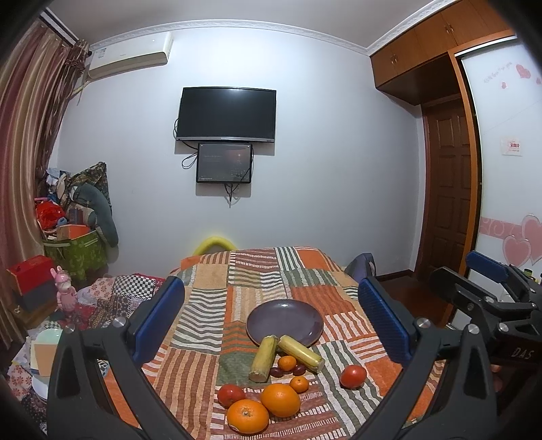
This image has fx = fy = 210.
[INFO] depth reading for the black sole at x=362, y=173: not visible
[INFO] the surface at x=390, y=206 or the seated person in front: not in view
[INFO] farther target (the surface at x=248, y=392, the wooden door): the wooden door
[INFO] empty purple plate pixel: x=284, y=321
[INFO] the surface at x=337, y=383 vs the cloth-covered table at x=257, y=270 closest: the surface at x=337, y=383
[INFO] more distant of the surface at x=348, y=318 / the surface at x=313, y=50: the surface at x=313, y=50
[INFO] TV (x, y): x=226, y=113
